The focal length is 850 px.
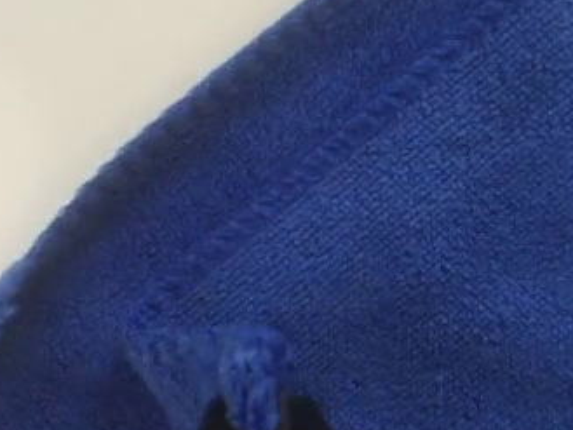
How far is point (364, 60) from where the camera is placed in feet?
0.511

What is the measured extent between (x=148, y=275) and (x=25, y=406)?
0.034m

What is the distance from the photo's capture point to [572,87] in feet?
0.503

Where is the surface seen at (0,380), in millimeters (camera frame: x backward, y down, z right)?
(-155, 30, -52)

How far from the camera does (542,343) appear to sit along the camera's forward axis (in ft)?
0.505

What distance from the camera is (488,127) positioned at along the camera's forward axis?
15.3 centimetres

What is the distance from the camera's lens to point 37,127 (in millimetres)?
163

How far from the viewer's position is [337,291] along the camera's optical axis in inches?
5.94

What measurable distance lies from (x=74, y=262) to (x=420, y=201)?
0.207 ft

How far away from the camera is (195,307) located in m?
0.151

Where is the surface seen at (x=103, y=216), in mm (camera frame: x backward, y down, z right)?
(-153, 0, -33)

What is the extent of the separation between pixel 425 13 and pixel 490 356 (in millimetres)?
62

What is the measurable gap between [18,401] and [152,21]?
0.075 m

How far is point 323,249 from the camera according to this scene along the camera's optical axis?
0.151 meters

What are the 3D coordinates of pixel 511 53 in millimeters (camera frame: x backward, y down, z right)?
(-154, -28, 39)

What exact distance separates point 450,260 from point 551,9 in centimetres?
4.7

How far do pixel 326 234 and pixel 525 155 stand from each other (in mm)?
37

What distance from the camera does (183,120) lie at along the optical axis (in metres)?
0.153
